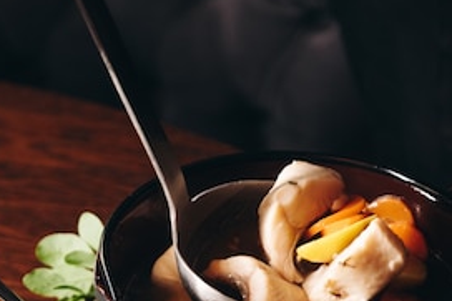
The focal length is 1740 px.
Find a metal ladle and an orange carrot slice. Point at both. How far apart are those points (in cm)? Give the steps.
Metal ladle: at (176, 188), depth ~ 87.3 cm
Orange carrot slice: at (336, 217), depth ~ 87.7 cm
Offset across the image ~ 8.1 cm
Depth offset = 87.7 - 87.3 = 0.4 cm
Distance = sqrt(offset across the image**2 + depth offset**2) = sqrt(8.1**2 + 0.4**2) = 8.1 cm
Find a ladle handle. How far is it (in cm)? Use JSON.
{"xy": [118, 69], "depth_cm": 84.0}
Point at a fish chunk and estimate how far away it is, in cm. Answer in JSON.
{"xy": [296, 210], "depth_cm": 86.9}
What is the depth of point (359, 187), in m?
0.907
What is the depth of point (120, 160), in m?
1.111
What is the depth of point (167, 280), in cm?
87.1
